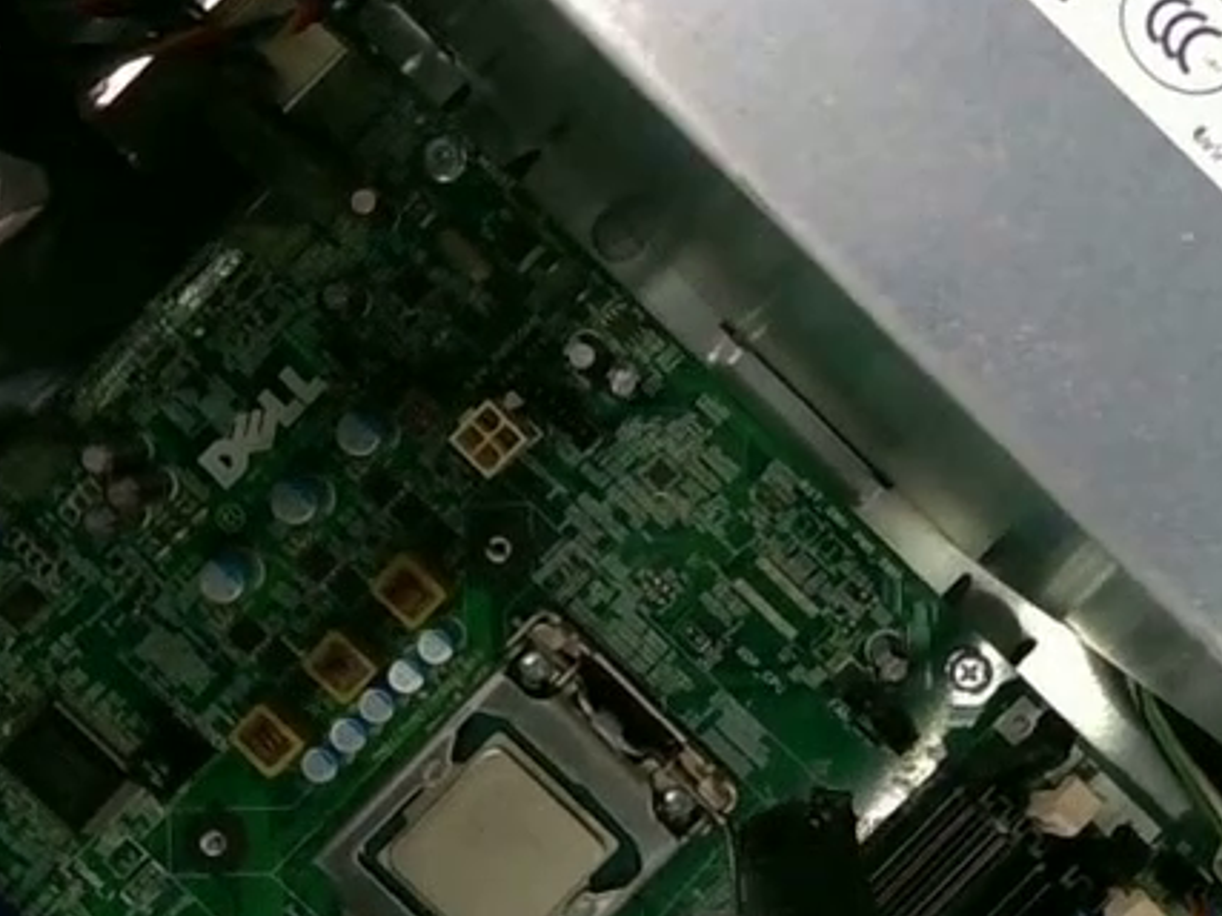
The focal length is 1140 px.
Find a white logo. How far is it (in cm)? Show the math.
Location: (256, 427)
Endpoints: (211, 473), (304, 380)
Size in pixels = √((304 - 211)² + (473 - 380)²) = 132 px
True size ≈ 2.4 cm
Depth = focal length × true size / size in pixels = 1140 × 2.4 / 132 = 20.7 cm
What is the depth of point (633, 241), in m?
0.210
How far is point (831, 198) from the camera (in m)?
0.064
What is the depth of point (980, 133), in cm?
6.4
